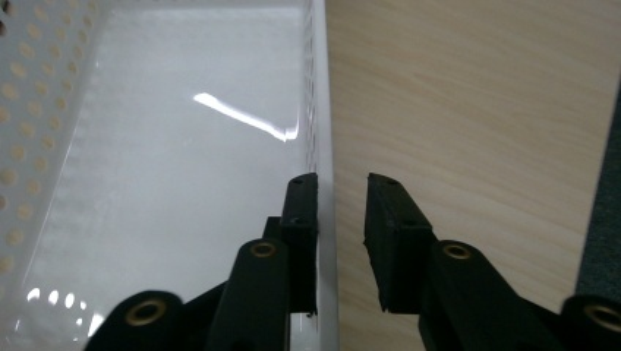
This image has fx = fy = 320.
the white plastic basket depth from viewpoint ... 0.199 m.
